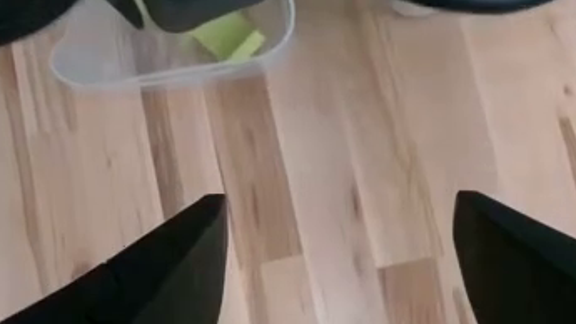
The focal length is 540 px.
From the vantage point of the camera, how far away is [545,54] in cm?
34.4

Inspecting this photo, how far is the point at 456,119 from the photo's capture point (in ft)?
1.15

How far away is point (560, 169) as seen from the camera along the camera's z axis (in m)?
0.34

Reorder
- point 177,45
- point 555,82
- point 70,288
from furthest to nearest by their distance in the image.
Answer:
point 177,45
point 555,82
point 70,288

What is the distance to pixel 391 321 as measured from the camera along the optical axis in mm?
355

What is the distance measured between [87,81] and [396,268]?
24.7 centimetres

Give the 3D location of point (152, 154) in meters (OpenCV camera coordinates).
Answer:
(-0.093, -0.006, 0.376)

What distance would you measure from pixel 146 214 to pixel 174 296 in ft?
1.03

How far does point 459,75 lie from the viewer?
35.1cm

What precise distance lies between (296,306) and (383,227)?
7.7 centimetres

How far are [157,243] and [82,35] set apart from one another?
34.2 cm

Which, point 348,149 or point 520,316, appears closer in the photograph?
point 520,316

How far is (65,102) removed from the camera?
384 millimetres

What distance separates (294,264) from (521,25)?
0.22 metres

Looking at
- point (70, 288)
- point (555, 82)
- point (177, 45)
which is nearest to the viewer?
point (70, 288)

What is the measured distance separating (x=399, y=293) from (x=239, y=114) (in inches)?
6.20

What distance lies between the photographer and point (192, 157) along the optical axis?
1.222 ft

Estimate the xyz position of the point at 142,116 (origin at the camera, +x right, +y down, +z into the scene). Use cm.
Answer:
(-10.1, -3.2, 37.7)

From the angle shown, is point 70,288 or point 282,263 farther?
point 282,263

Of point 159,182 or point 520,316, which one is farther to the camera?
point 159,182

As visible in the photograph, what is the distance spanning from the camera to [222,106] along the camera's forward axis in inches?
14.59

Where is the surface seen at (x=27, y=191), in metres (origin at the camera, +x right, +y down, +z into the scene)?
(-0.184, 0.020, 0.387)

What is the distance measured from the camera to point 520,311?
0.08m
